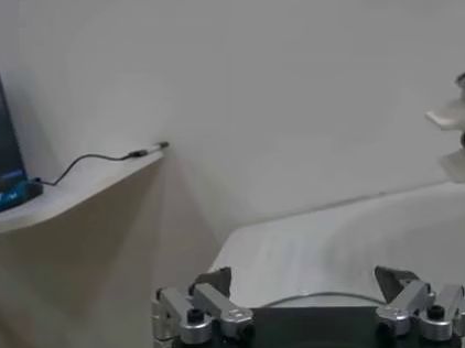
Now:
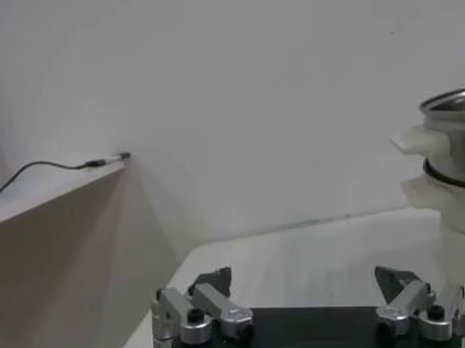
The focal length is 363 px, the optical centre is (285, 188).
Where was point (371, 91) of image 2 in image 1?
[404, 67]
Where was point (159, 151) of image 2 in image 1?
[196, 139]
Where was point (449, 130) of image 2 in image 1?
out of view
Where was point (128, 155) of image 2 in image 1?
[166, 145]
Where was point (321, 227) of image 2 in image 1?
[356, 206]
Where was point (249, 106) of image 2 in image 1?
[281, 89]
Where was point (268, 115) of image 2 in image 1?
[300, 97]
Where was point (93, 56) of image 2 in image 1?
[129, 51]
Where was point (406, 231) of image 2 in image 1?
[443, 207]
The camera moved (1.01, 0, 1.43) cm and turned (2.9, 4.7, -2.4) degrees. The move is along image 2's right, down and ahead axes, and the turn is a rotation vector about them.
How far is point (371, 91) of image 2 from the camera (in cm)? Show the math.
Match in image 1: (404, 67)
Lens distortion: small
With the camera's turn undone = (404, 67) rotated by (-2.9, -4.7, 2.4) degrees = (375, 94)
Disparity in x = 375 − 371 = 4 px, too small to triangulate
Estimated depth ≈ 66.4 cm
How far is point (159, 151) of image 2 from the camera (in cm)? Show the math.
Match in image 1: (196, 139)
Lens distortion: small
With the camera's turn undone = (196, 139) rotated by (-2.9, -4.7, 2.4) degrees = (166, 152)
Disparity in x = 166 − 159 = 7 px, too small to triangulate
Estimated depth ≈ 72.5 cm
